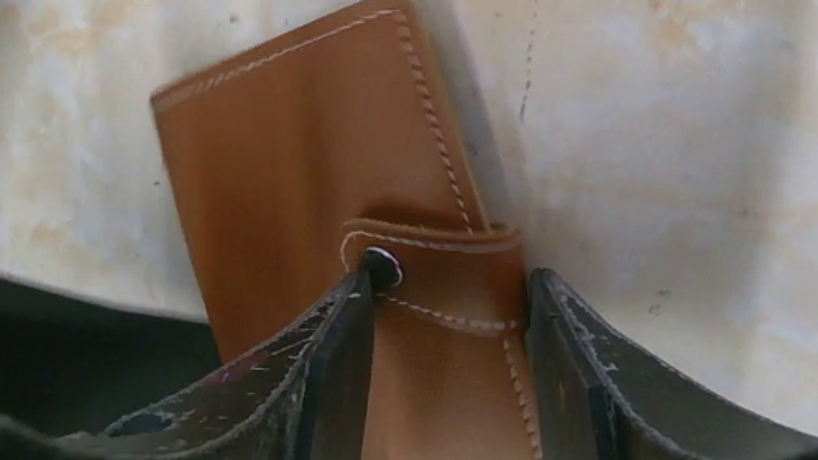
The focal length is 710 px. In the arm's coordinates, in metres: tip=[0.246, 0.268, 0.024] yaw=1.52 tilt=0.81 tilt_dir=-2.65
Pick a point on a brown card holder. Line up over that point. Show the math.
Brown card holder: at (309, 133)
Where the gripper would land: (453, 284)
Error right in the image ~ -0.032 m
Error up in the image ~ 0.029 m
Image right, in the arm's axes = (cos(yaw), sin(yaw)) = (cos(1.52), sin(1.52)) = (0.051, 0.999)
Image up, in the arm's axes = (-sin(yaw), cos(yaw)) = (-0.999, 0.051)
Move = error right * image right + error up * image up = -0.032 * (0.051, 0.999) + 0.029 * (-0.999, 0.051) = (-0.031, -0.030) m
New position = tip + move = (0.246, 0.268) + (-0.031, -0.030) = (0.215, 0.238) m
Length of the move = sqrt((-0.031)**2 + (-0.030)**2) = 0.043 m
Already lined up (within 0.02 m)? 0.043 >= 0.02, so no
